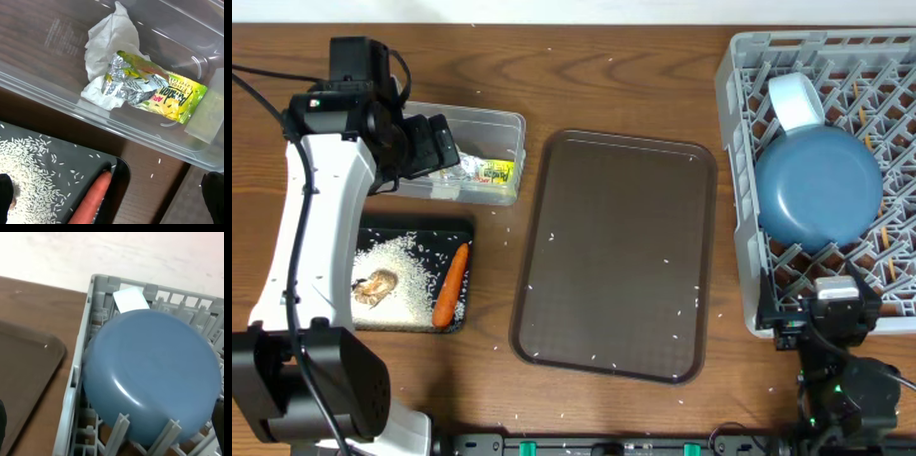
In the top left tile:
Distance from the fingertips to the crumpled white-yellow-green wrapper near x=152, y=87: 11.1 cm.
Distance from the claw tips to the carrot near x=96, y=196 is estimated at 18.3 cm.
